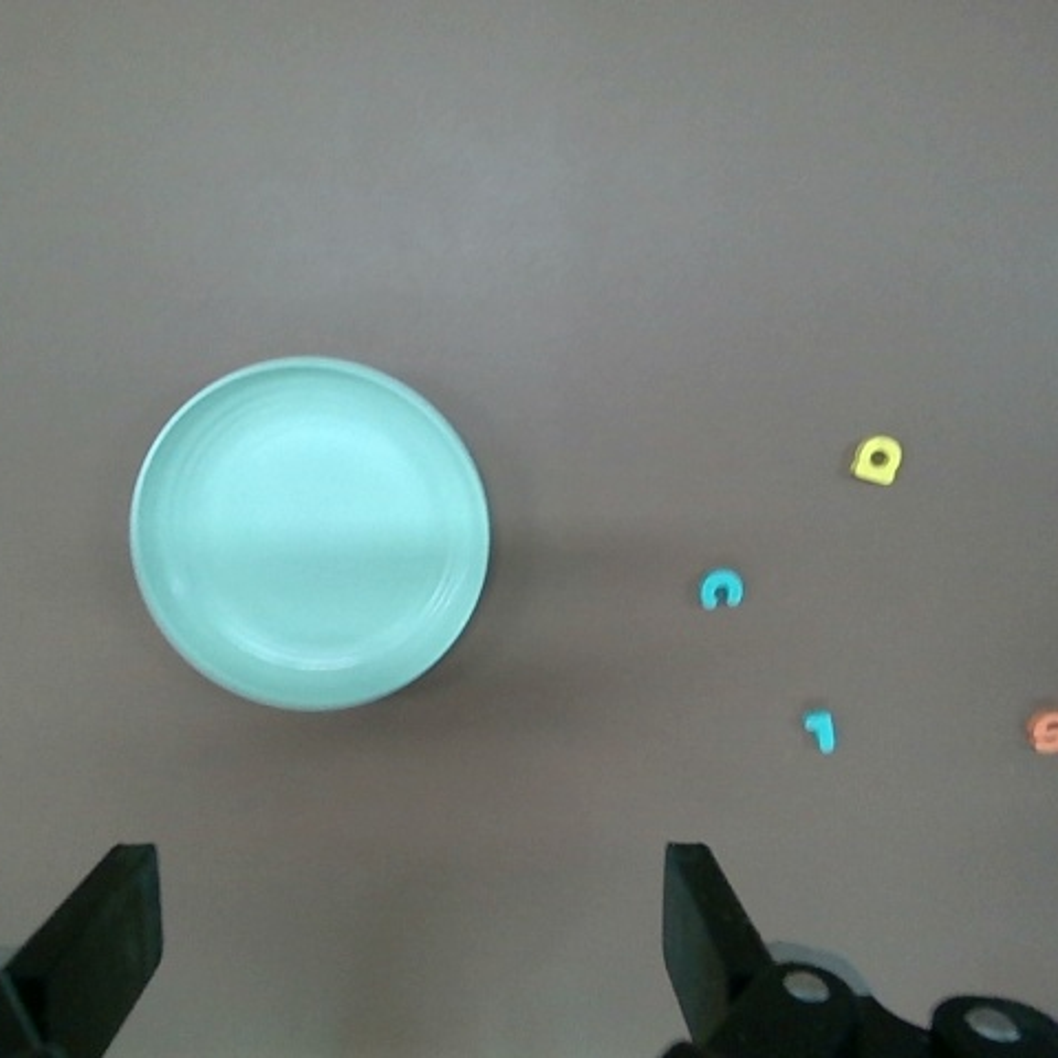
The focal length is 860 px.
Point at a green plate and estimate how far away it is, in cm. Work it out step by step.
Position in the image: (311, 519)
Opposite edges: (131, 533), (488, 533)
Size in the image = 488 - 131 = 357 px
Physical size ~ 19.7 cm
Distance from the camera = focal length * physical size / size in the image = 860 * 19.7 / 357 = 47.5 cm
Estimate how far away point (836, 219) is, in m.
0.47
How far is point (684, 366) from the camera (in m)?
0.48
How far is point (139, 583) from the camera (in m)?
0.50
